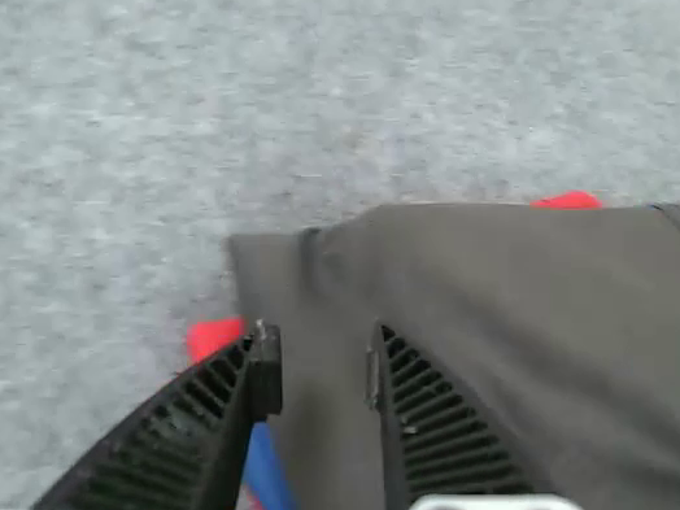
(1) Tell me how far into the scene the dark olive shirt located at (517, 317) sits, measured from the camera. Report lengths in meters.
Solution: 0.19 m
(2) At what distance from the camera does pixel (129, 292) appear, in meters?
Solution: 0.18 m
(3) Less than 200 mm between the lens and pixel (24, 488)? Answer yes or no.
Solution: yes
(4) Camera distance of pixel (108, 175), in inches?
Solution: 8 in
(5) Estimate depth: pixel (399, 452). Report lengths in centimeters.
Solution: 9 cm
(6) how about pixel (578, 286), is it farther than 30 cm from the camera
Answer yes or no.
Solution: no
